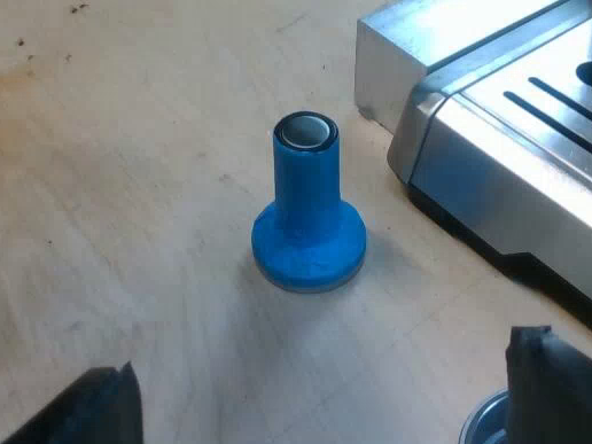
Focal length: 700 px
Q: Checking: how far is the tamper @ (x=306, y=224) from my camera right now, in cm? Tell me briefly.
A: In this image, the depth of the tamper @ (x=306, y=224) is roughly 28.3cm.
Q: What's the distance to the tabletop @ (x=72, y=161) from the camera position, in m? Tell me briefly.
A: Relative to the camera, the tabletop @ (x=72, y=161) sits at a depth of 0.361m.
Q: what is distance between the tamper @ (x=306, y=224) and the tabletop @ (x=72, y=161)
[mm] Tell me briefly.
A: A string stretched from the tamper @ (x=306, y=224) to the tabletop @ (x=72, y=161) would measure 144mm.
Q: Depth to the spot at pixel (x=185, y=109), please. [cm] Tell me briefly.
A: The range from the camera to the spot at pixel (x=185, y=109) is 38.6cm.
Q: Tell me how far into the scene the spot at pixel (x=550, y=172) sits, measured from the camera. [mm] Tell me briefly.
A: Relative to the camera, the spot at pixel (x=550, y=172) sits at a depth of 265mm.
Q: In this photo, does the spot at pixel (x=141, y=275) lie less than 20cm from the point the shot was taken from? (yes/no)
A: No
